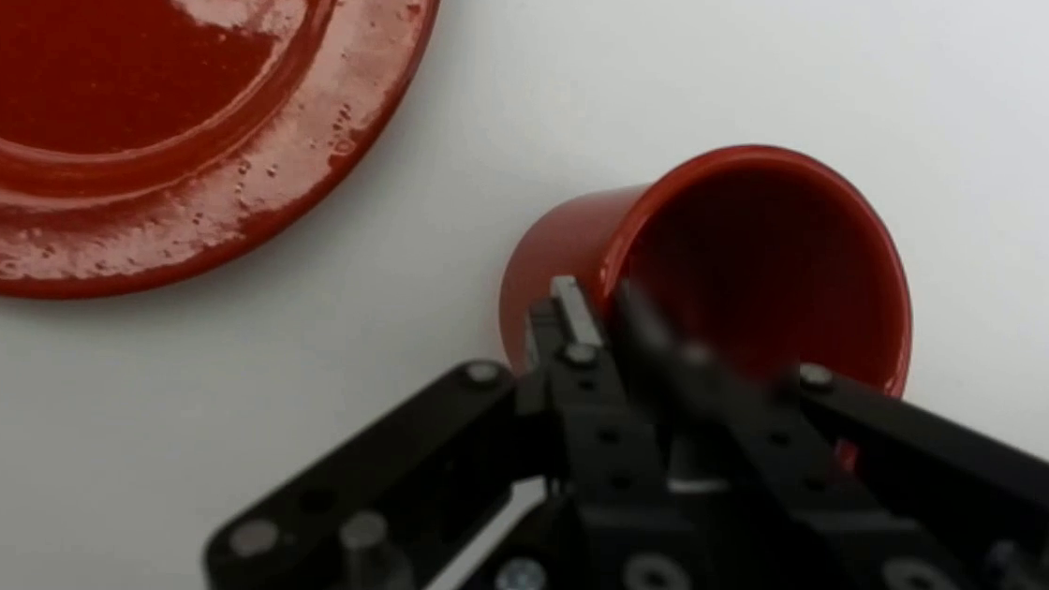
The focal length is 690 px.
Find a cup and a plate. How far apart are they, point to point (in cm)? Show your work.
Cup: pixel (750, 240), depth ≈ 22.6 cm
Plate: pixel (142, 68), depth ≈ 25.0 cm
Difference across the image ≈ 22.0 cm
Depth difference = 25.0 - 22.6 = 2.4 cm
Distance = √(difference across the image² + depth difference²) = √(22.0² + 2.4²) = 22.1 cm
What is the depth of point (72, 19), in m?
0.248
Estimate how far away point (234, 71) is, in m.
0.251
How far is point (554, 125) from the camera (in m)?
0.258
